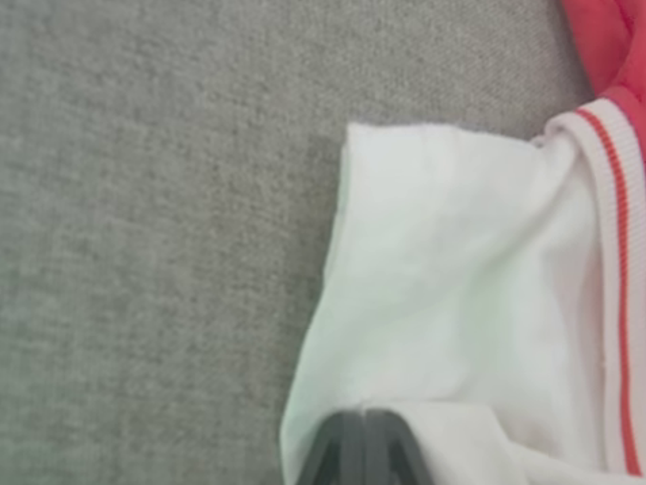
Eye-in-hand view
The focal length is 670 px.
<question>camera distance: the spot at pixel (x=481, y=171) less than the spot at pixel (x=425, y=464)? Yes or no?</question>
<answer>no</answer>
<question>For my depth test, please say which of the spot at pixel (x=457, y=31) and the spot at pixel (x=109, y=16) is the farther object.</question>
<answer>spot at pixel (x=457, y=31)</answer>
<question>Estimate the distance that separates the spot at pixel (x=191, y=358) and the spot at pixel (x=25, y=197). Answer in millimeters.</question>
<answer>27</answer>
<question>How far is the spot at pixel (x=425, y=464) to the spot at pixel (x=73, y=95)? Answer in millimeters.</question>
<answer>65</answer>
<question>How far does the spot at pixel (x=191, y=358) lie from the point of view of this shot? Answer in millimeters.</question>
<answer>86</answer>
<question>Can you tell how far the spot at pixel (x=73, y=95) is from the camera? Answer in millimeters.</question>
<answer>90</answer>
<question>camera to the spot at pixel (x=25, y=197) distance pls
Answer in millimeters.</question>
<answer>83</answer>
